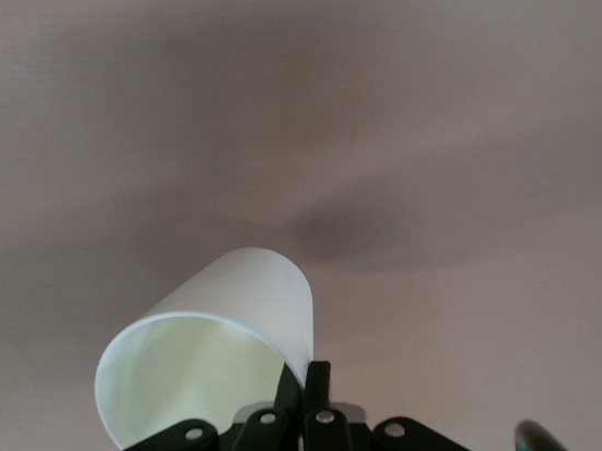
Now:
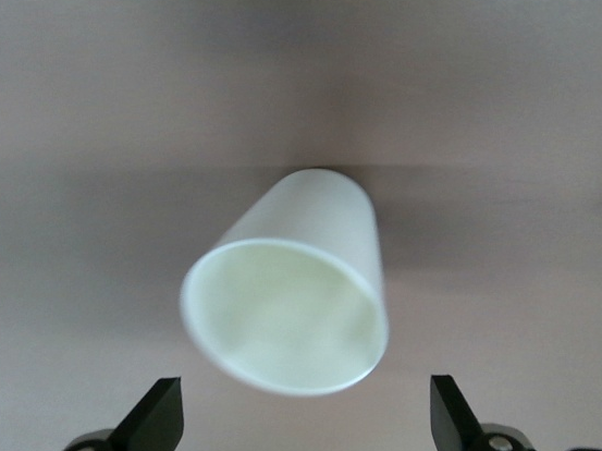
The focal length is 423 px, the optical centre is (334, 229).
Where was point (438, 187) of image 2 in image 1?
[468, 196]
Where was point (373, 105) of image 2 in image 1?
[403, 140]
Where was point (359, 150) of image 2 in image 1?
[396, 180]
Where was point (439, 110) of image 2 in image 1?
[459, 133]
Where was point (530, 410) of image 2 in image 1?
[583, 372]
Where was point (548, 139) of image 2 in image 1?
[554, 138]
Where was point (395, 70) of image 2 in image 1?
[417, 108]
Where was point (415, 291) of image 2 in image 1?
[463, 289]
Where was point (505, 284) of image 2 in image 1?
[540, 266]
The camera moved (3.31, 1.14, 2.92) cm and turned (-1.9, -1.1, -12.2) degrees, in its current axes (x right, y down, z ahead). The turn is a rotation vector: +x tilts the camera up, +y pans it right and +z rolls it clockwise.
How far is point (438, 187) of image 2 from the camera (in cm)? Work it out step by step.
Same point in image 1: (468, 196)
Lens distortion: small
Corrected for the turn = (468, 196) rotated by (1.9, 1.1, 12.2) degrees = (483, 212)
Parallax in x = 483 − 438 = 45 px
Pixels from centre = 483 − 334 = 149 px
Depth = (focal length × move right − pixels from centre × move ahead) / parallax = (423 × 3.31 − 149 × 2.92) / 45 = (1400.13 − 435.08) / 45 = 965.05 / 45 = 21.4 cm
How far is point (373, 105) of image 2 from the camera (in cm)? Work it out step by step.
Same point in image 1: (403, 140)
Lens distortion: small
Corrected for the turn = (403, 140) rotated by (1.9, 1.1, 12.2) degrees = (431, 143)
Parallax in x = 431 − 373 = 58 px
Pixels from centre = 431 − 334 = 97 px
Depth = (focal length × move right − pixels from centre × move ahead) / parallax = (423 × 3.31 − 97 × 2.92) / 58 = (1400.13 − 283.24) / 58 = 1116.89 / 58 = 19.3 cm
